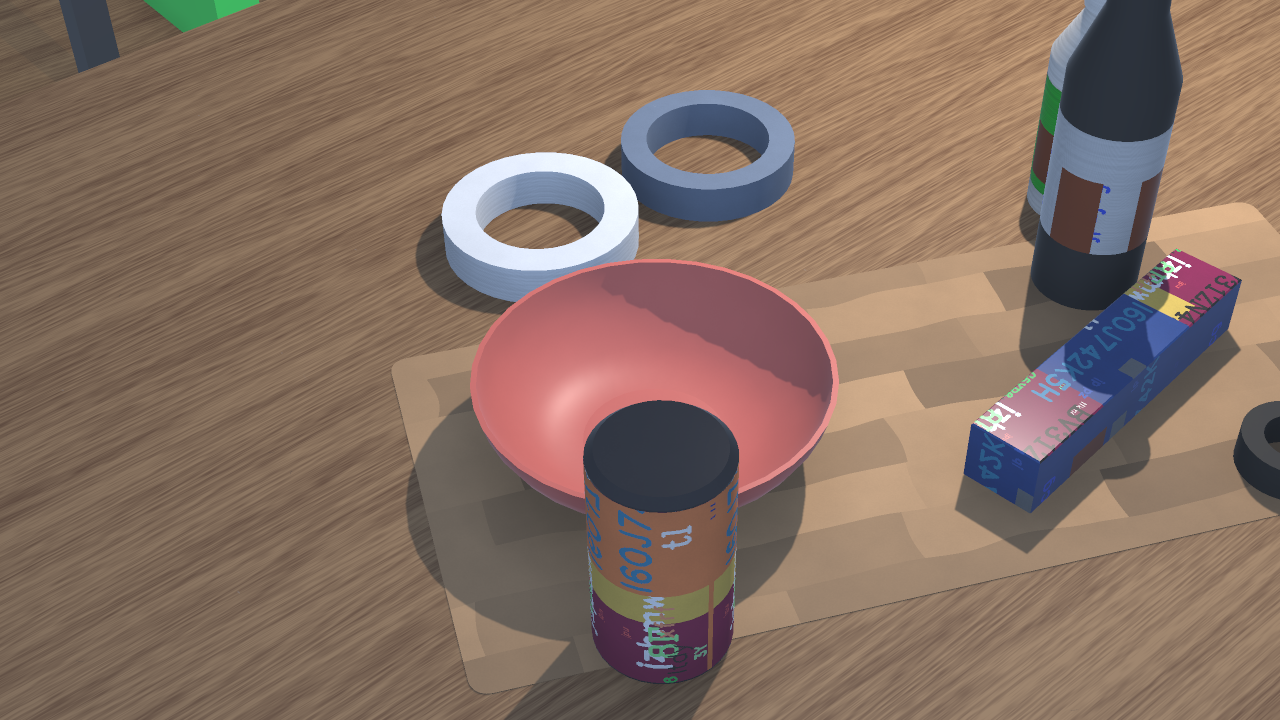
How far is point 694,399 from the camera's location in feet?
3.026

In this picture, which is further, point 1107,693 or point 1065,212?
point 1065,212

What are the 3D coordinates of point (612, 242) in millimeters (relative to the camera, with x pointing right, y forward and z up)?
(-16, 993, 67)

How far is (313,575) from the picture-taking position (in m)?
0.840

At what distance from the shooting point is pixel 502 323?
903mm

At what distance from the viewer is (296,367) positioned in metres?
0.953

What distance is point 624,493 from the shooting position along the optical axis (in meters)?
0.710

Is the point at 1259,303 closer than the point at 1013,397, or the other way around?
the point at 1013,397

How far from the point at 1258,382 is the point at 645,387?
33.0cm

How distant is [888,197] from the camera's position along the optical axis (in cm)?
106.1

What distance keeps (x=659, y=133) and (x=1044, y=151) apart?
23.9 cm

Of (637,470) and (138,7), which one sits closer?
(637,470)

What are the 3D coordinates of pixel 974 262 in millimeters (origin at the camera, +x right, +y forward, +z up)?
(196, 1012, 57)

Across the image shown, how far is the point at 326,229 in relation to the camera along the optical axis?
1.045 metres

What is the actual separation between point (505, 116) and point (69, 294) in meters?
0.301

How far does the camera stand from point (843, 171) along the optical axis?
1.082 m

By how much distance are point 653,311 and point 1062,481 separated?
23.5 centimetres
